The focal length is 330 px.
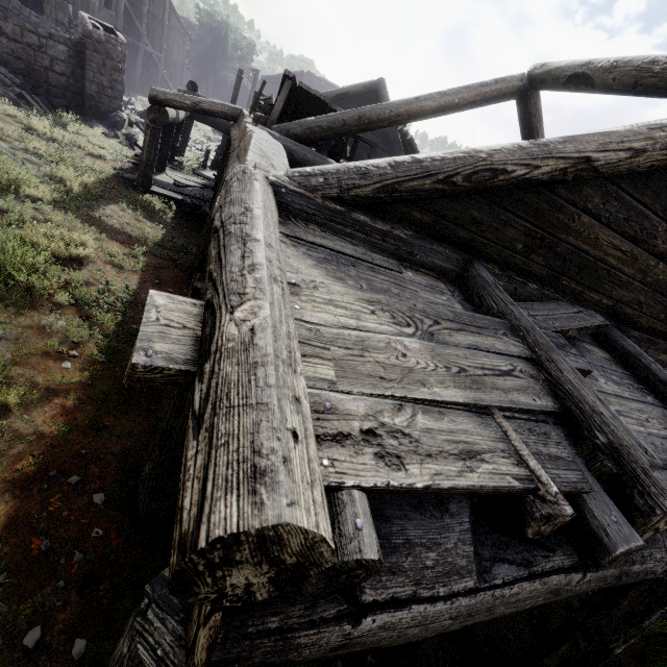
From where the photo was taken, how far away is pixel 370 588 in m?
1.21

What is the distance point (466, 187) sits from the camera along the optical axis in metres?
2.77

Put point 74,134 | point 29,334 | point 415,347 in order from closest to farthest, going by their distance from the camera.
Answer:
point 415,347 < point 29,334 < point 74,134

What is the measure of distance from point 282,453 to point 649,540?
257cm

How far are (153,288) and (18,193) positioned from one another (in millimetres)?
3545

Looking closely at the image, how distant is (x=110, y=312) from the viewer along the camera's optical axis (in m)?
5.26

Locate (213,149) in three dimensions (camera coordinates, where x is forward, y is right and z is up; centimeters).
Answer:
(2338, -844, 1289)

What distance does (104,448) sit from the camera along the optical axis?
12.4ft

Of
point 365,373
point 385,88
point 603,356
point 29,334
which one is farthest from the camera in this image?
point 385,88

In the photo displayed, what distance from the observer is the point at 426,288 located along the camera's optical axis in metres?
2.76

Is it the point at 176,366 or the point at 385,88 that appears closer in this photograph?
the point at 176,366

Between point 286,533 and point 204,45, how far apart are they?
60.6 m

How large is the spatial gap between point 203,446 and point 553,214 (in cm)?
368

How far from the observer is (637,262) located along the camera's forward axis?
385 centimetres

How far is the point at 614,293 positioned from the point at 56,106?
1871 cm

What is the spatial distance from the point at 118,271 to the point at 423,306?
242 inches

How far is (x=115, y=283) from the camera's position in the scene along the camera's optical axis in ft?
19.0

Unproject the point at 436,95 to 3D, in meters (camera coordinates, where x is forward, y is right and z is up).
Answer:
(6.45, 1.99, 4.61)

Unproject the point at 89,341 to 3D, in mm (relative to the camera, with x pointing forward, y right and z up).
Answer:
(4691, -3438, -110)

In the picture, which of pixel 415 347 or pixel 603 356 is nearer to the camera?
pixel 415 347

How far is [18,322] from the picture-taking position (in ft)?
14.1

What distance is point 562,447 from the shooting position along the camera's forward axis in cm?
192

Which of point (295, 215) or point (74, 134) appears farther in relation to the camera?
point (74, 134)
